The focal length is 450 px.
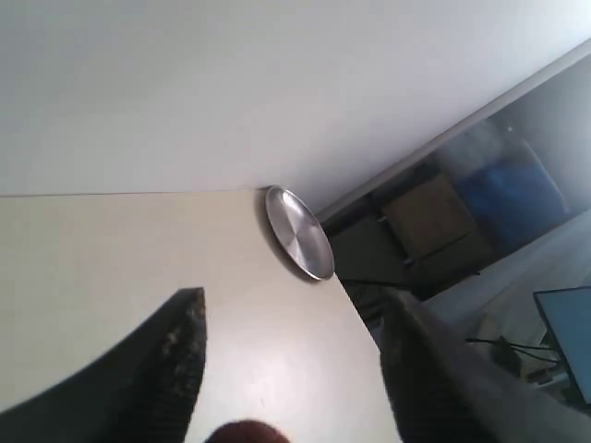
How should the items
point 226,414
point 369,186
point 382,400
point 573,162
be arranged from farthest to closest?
1. point 573,162
2. point 369,186
3. point 382,400
4. point 226,414

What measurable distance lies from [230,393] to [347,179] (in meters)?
0.87

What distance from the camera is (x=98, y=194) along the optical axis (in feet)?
1.64

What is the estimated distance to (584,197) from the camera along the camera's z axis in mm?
3230

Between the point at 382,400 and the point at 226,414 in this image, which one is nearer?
the point at 226,414

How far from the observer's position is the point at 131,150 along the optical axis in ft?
1.49

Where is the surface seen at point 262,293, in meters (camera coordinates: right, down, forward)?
(-0.046, 0.134, 0.661)

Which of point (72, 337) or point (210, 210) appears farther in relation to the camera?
point (210, 210)

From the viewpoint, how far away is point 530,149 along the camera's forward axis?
11.564 feet

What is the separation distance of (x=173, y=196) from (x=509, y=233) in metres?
3.36

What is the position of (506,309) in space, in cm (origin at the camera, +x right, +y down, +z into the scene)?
(99.5, 50.8, 214.6)

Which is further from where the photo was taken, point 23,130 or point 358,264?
point 358,264

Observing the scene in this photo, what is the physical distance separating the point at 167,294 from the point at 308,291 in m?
0.33

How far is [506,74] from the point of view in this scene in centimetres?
117.3

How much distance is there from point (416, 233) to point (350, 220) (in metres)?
1.46

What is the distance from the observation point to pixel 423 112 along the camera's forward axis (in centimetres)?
105.1

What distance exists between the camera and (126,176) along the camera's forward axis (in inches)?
19.61

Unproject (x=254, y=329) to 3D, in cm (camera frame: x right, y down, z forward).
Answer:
(-5.2, 16.8, 59.7)

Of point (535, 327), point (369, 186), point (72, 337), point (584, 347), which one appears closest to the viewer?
point (72, 337)

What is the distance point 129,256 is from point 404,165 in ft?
3.76

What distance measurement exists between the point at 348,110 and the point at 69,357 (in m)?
0.53

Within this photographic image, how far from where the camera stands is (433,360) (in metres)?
0.08

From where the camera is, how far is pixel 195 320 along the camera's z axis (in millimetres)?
106
